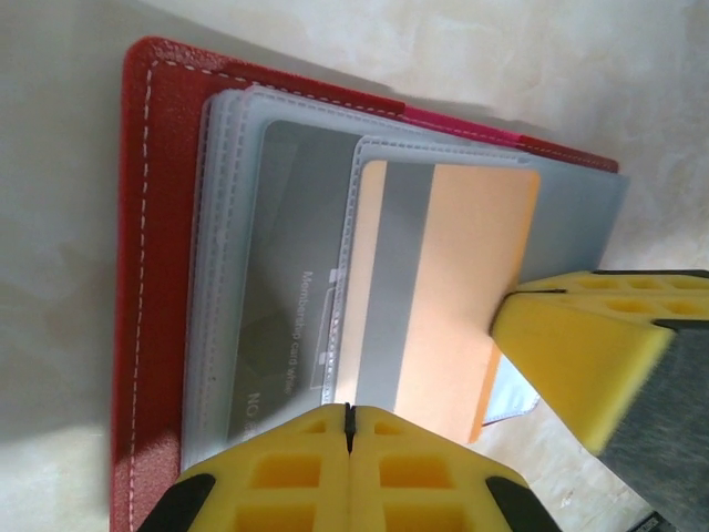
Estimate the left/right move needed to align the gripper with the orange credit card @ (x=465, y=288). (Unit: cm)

right 3.1

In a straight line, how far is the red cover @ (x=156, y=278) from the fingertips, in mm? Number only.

50

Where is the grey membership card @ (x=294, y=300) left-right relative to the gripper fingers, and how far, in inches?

left 0.5

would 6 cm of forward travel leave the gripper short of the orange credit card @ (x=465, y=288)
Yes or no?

no

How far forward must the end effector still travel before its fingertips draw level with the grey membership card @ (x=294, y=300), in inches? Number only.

0.4

